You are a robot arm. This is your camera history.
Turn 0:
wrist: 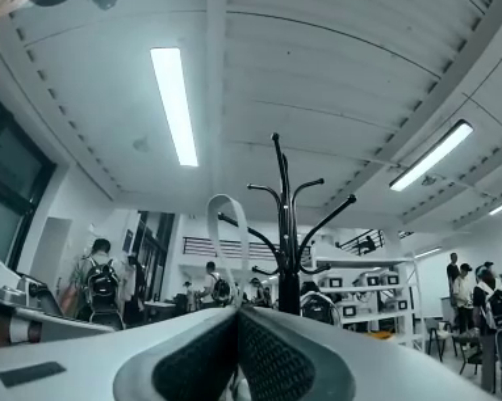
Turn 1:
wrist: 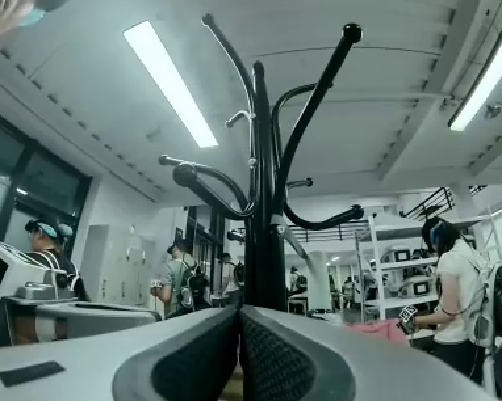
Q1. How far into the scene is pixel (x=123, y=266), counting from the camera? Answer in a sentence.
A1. The distance between the lens and pixel (x=123, y=266) is 2.02 m.

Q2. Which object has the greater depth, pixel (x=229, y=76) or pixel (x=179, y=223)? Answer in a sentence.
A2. From the camera's viewpoint, the farther of pixel (x=229, y=76) and pixel (x=179, y=223) is pixel (x=179, y=223).

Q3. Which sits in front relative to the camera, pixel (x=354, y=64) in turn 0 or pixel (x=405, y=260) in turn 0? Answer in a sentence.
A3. Out of pixel (x=354, y=64) in turn 0 and pixel (x=405, y=260) in turn 0, closest to the camera is pixel (x=354, y=64) in turn 0.

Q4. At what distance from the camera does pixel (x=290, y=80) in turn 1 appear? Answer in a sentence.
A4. From the lens, pixel (x=290, y=80) in turn 1 is about 1.53 m away.

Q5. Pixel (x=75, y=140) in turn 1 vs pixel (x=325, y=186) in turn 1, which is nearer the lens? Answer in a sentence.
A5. Of pixel (x=75, y=140) in turn 1 and pixel (x=325, y=186) in turn 1, nearest the camera position is pixel (x=75, y=140) in turn 1.

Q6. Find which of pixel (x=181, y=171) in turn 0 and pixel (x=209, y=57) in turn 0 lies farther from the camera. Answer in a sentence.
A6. For pixel (x=181, y=171) in turn 0 versus pixel (x=209, y=57) in turn 0, the deeper object is pixel (x=181, y=171) in turn 0.

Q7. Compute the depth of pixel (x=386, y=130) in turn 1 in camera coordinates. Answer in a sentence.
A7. From where the picture was taken, pixel (x=386, y=130) in turn 1 is about 1.95 m away.

